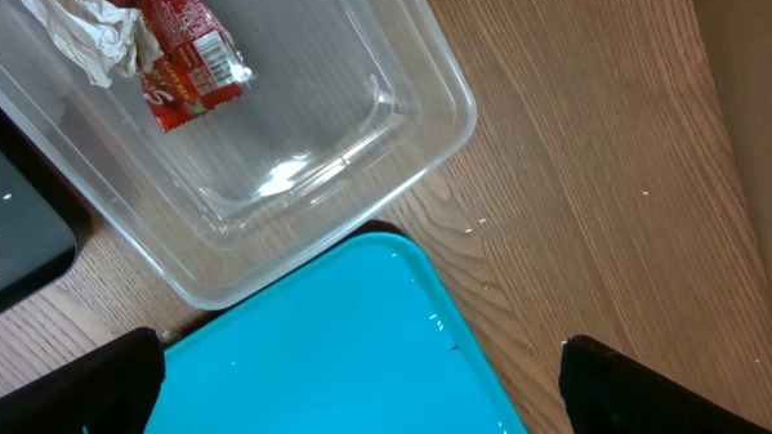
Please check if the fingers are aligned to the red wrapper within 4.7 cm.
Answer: No.
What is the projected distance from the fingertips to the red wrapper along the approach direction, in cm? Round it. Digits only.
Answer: 20
